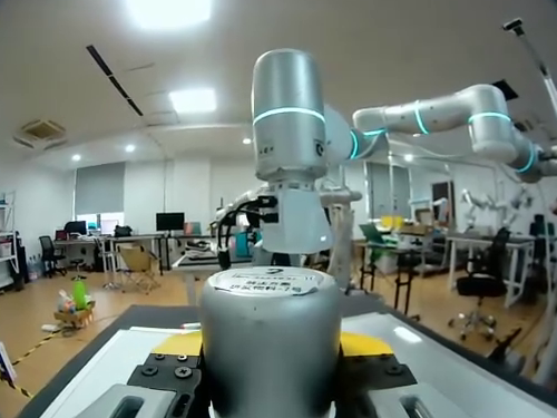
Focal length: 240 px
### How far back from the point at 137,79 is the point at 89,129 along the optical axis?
0.77 m.

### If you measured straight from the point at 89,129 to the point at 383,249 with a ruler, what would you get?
4.54 m.

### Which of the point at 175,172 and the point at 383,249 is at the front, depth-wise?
The point at 383,249.

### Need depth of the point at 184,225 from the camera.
4.57 m.

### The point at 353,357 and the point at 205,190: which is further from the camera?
The point at 205,190.

